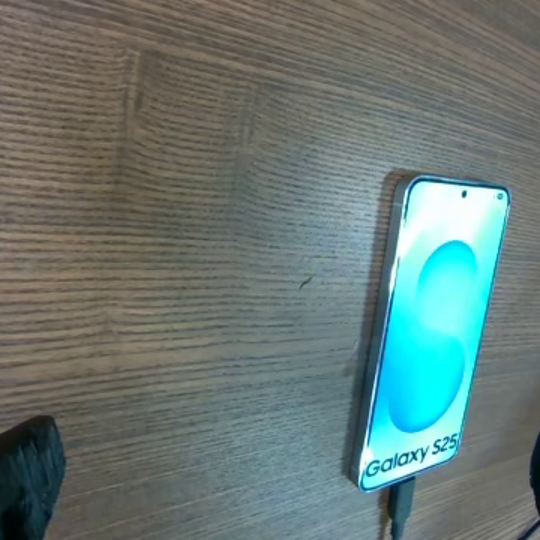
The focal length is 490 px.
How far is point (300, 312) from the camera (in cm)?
18.5
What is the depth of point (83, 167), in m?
0.129
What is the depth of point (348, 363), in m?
0.207
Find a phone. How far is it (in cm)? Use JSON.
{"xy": [449, 212], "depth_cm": 20.7}
